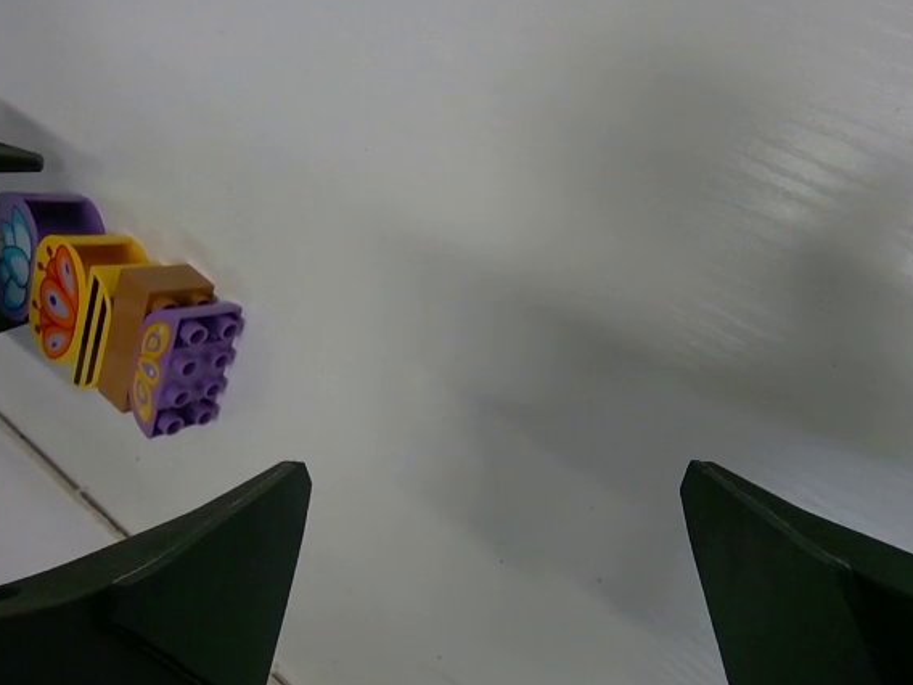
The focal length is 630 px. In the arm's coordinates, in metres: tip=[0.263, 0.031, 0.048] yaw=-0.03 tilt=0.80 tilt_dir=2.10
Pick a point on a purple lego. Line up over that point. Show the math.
Purple lego: at (188, 352)
Where the gripper would land: (585, 420)
Error right in the picture ≈ -0.167 m
Error up in the picture ≈ 0.013 m
Picture right, in the arm's axes = (cos(yaw), sin(yaw)) = (cos(-0.03), sin(-0.03)) = (1.000, -0.030)
Picture up, in the arm's axes = (-sin(yaw), cos(yaw)) = (0.030, 1.000)
Move = error right × picture right + error up × picture up = -0.167 × (1.000, -0.030) + 0.013 × (0.030, 1.000) = (-0.167, 0.018) m
New position = tip + move = (0.263, 0.031) + (-0.167, 0.018) = (0.096, 0.049) m
Length of the move = √((-0.167)² + 0.018²) = 0.168 m
Lined up already (within 0.02 m)? 0.168 ≥ 0.02, so no
